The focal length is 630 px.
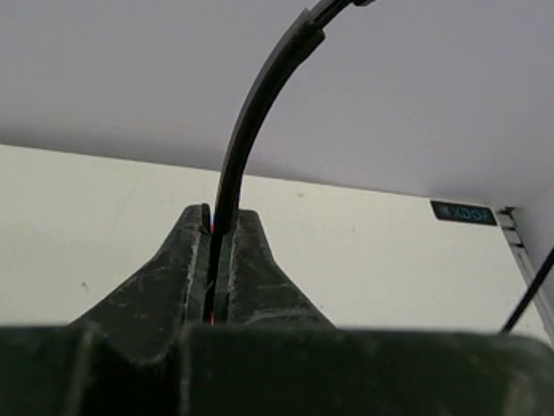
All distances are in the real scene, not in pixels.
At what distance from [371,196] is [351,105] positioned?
168 mm

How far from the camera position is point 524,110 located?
790 millimetres

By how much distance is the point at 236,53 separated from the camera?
2.115 ft

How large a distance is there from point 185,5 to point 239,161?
0.496m

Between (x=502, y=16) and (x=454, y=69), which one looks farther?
(x=454, y=69)

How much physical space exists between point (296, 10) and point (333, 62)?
8.7 centimetres

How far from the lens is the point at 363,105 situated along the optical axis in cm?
74.0

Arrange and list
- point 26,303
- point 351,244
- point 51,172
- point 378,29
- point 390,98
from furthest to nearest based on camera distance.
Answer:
point 351,244, point 390,98, point 51,172, point 378,29, point 26,303

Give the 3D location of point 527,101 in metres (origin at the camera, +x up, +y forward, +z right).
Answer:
(0.133, 0.776, 0.310)

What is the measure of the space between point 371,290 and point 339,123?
0.205 metres

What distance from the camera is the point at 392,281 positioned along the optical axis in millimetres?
789

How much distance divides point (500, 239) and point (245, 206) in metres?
0.387

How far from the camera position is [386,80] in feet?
2.327

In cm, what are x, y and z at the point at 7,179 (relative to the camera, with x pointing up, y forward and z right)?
(3.1, 66.2, -29.2)

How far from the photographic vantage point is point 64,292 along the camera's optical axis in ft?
2.024

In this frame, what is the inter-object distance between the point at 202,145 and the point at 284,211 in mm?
130

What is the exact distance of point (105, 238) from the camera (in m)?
0.668

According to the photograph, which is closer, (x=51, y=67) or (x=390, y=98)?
(x=51, y=67)

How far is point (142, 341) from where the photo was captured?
0.242 ft

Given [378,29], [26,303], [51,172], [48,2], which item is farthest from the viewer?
[51,172]

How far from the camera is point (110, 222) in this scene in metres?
0.683

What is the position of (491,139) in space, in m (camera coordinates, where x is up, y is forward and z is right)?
(0.091, 0.827, 0.280)

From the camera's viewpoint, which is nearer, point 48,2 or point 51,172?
point 48,2
